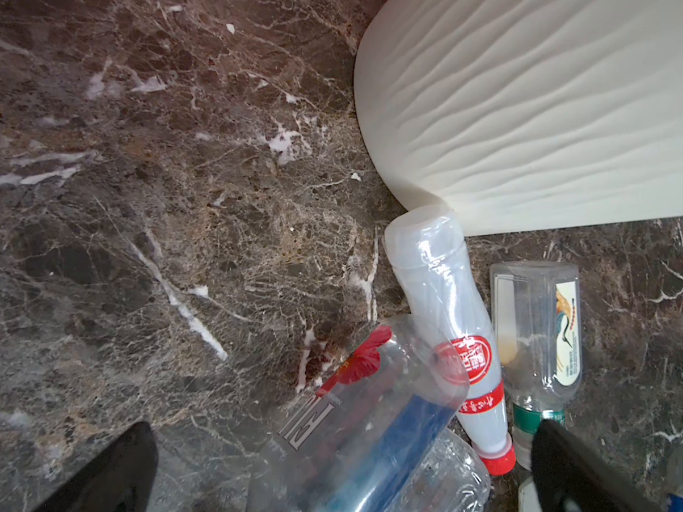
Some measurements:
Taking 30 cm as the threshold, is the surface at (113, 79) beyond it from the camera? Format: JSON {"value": false}
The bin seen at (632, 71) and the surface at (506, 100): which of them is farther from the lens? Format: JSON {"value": "surface at (506, 100)"}
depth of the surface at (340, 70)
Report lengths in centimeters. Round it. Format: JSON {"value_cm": 31}
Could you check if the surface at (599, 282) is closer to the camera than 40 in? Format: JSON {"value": true}
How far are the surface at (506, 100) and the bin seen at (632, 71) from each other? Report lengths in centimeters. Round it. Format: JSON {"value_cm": 6}
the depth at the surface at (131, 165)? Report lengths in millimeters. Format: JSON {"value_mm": 224}
